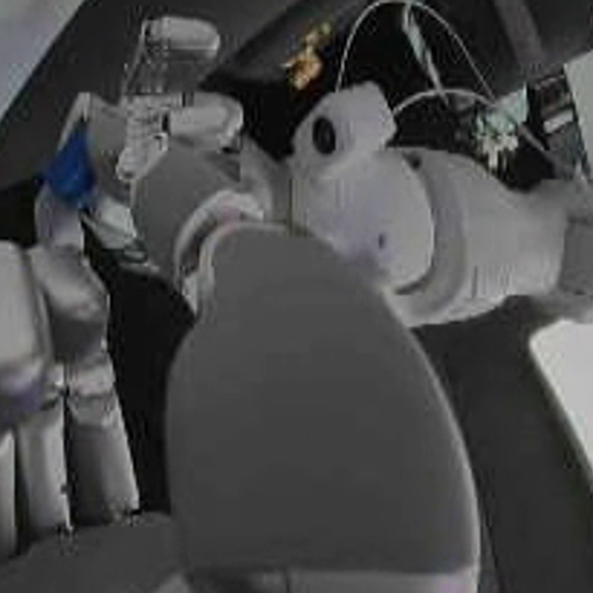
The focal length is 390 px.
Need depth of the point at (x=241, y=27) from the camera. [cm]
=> The camera is 46.9 centimetres from the point at (x=241, y=27).
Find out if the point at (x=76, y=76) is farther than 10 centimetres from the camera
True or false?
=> true
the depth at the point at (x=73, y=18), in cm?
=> Around 18.7 centimetres.
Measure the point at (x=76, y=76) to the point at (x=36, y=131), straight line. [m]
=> Straight line: 0.070 metres.
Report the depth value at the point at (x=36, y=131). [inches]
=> Maybe 11.2 inches.
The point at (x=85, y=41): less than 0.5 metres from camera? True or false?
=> true
